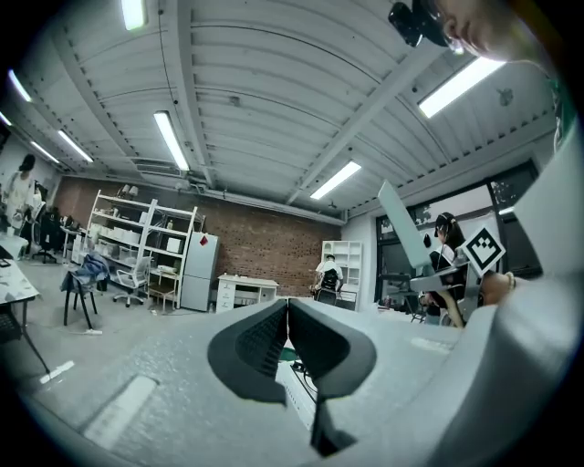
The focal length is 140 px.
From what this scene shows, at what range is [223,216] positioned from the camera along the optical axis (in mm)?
3259

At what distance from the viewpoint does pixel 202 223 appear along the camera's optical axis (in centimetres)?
298.1

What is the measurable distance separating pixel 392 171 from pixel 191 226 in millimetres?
3964

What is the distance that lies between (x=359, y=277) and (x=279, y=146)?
10.766ft

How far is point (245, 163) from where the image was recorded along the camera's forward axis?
2.450 metres

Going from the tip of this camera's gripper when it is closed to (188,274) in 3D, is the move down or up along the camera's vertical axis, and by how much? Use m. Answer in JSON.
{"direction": "down", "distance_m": 0.759}

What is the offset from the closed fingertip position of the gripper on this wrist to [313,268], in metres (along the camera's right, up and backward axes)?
(0.671, -1.001, -3.765)

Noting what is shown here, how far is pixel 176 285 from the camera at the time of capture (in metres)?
2.283

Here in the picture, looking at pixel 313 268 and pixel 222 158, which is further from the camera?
pixel 313 268

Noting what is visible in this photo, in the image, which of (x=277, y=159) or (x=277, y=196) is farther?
(x=277, y=196)

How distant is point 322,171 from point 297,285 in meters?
2.911

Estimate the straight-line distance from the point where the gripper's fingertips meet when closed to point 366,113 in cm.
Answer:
179.4

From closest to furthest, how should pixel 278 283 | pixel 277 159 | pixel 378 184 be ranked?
pixel 277 159
pixel 378 184
pixel 278 283

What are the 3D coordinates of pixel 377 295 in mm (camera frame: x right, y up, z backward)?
(2178, -1595, -2931)

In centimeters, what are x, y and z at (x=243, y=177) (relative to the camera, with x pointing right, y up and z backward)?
(-105.6, 124.3, -292.4)

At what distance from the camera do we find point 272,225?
3.659 metres

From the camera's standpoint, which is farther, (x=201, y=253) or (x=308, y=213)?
(x=308, y=213)

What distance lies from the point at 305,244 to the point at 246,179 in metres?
2.319

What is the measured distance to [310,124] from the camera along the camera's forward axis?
1537mm

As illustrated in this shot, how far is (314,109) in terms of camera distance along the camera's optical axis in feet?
4.342

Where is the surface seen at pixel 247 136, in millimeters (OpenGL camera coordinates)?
(-639, 1459, -1808)

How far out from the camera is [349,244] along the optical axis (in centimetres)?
340.2

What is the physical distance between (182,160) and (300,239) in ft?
10.616

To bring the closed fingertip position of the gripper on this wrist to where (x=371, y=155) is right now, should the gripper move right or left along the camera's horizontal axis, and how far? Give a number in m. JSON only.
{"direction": "right", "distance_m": 1.299}

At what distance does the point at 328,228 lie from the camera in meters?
4.270

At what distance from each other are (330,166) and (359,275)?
2.557m

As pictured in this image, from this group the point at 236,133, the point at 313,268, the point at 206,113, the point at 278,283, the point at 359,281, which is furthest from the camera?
the point at 313,268
